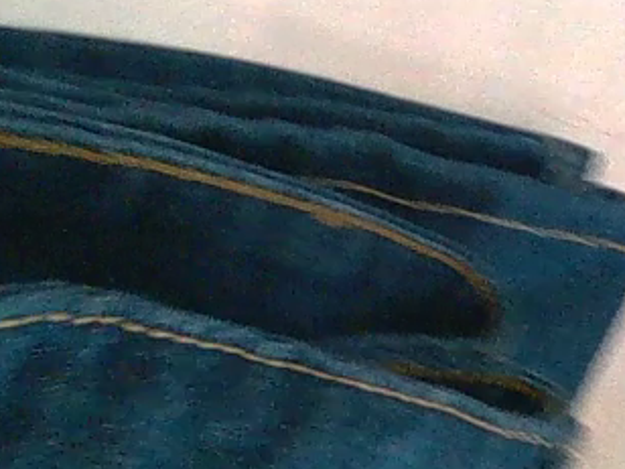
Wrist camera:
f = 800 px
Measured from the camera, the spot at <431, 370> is 141 mm away.
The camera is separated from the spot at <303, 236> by 131 mm.
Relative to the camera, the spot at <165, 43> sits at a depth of 128 mm.
